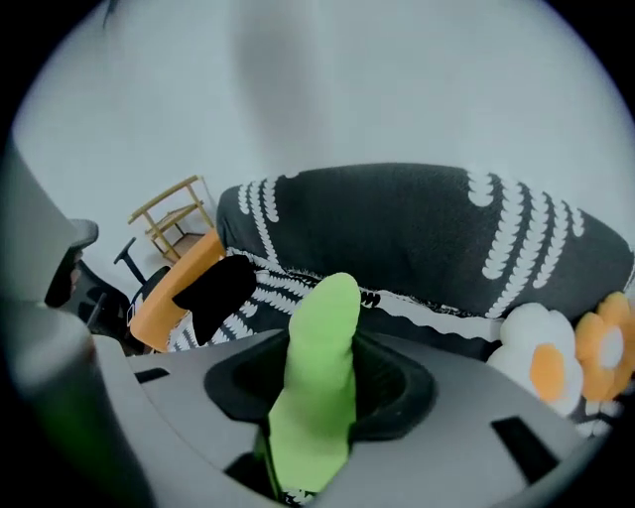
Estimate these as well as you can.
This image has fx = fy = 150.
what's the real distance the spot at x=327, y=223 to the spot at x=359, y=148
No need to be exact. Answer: Around 174 mm, point to point.
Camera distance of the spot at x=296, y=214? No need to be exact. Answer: About 367 mm from the camera.
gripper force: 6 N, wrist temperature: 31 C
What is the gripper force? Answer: 6 N
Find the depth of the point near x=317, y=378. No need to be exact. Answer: Depth: 81 mm.
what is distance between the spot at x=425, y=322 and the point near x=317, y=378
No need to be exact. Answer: ~330 mm
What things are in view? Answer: A dark patterned sofa, flower-shaped cushions, a small wooden rack or stool, a black office chair, a green gripper finger and a pale wall.
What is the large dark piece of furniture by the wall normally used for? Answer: sitting or lounging
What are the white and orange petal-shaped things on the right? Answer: flower-shaped cushions
